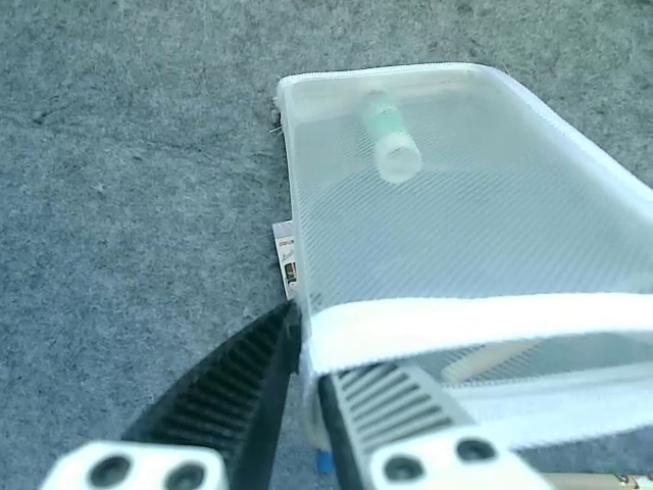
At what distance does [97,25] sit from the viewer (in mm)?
278

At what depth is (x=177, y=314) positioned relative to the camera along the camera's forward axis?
27.4 centimetres

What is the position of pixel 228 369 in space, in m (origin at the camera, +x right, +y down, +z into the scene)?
(-0.021, 0.027, 0.102)

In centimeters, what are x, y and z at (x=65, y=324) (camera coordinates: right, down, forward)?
(-15.5, 4.7, 27.7)

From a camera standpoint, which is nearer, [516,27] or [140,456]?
[140,456]

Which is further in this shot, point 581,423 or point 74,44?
point 74,44

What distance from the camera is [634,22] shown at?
0.873 feet

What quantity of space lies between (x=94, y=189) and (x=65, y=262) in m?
0.047

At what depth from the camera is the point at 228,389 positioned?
96 mm

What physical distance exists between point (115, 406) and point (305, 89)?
218 millimetres

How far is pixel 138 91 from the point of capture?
27.6 cm

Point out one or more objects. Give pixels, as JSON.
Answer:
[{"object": "small white block", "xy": [288, 259]}, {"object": "mesh pouch", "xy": [459, 226]}]

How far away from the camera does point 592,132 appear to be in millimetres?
266

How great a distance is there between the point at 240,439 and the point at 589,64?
285 millimetres

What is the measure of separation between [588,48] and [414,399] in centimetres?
26.4

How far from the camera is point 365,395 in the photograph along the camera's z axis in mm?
94

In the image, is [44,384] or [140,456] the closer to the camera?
[140,456]

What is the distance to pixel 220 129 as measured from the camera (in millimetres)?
274
